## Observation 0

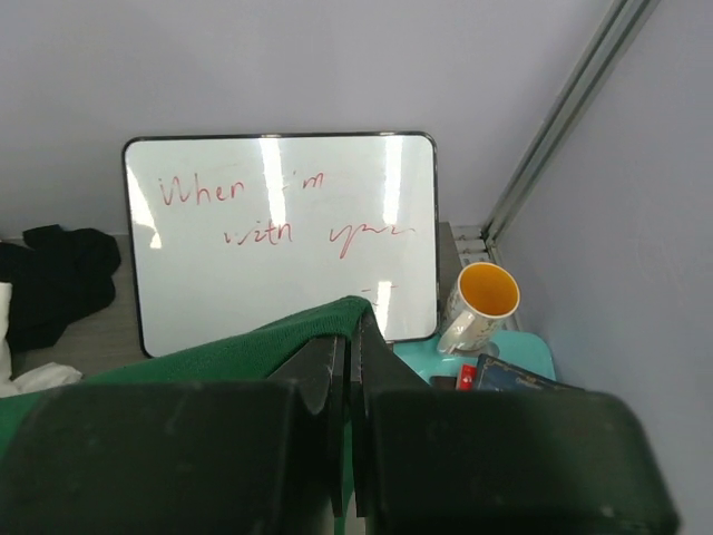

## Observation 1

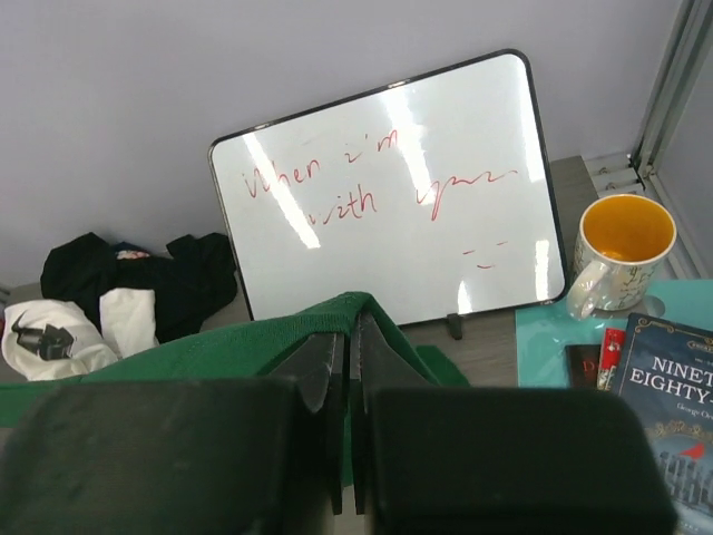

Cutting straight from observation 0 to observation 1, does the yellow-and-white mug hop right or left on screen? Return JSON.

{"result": "right"}

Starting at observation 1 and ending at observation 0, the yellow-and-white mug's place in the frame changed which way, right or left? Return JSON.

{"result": "left"}

